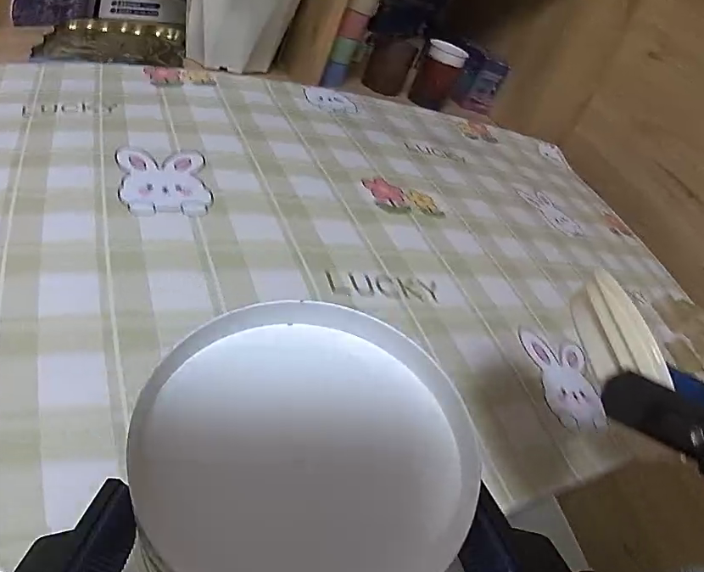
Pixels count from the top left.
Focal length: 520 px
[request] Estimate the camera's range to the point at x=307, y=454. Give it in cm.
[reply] roughly 9.9 cm
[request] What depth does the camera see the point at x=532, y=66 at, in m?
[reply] roughly 0.856 m
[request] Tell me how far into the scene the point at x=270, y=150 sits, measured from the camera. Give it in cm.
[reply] roughly 46.7 cm
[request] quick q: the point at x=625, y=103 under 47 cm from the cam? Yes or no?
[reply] no
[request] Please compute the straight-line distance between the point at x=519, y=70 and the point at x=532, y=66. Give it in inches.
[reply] roughly 1.2 in
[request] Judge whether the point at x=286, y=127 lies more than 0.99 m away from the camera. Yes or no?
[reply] no
